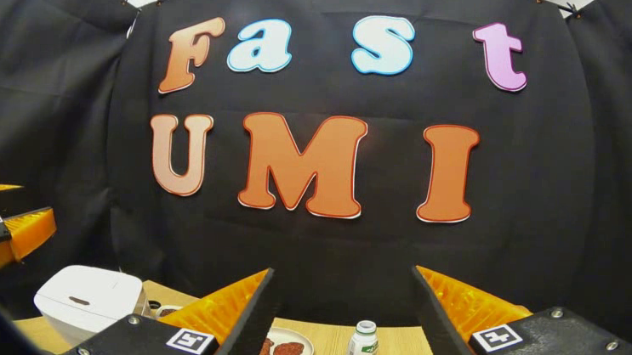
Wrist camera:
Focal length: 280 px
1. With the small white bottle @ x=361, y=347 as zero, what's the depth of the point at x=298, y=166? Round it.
About 0.35 metres
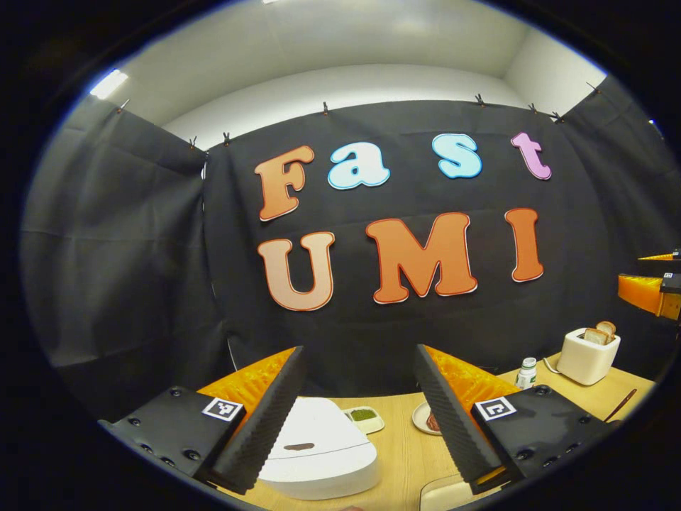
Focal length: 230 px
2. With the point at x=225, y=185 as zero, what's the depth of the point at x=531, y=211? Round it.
About -0.38 metres
